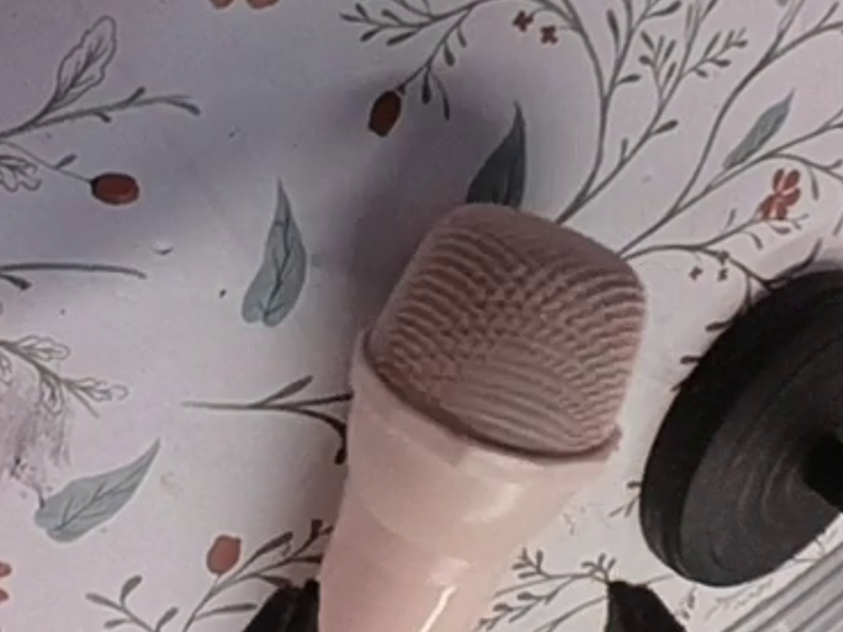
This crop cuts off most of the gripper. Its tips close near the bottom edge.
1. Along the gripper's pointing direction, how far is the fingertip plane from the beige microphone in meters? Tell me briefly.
0.031 meters or so.
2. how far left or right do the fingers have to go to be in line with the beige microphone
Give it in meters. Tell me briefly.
For the beige microphone: 0.004 meters right.
